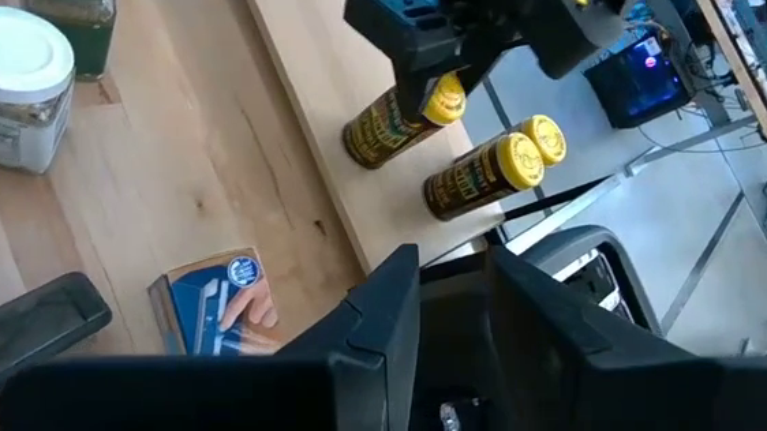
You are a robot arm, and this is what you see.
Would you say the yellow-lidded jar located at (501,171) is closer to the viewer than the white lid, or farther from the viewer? Farther
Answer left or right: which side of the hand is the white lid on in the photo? Left
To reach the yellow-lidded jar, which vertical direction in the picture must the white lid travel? Down
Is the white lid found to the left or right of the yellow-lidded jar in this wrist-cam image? Left
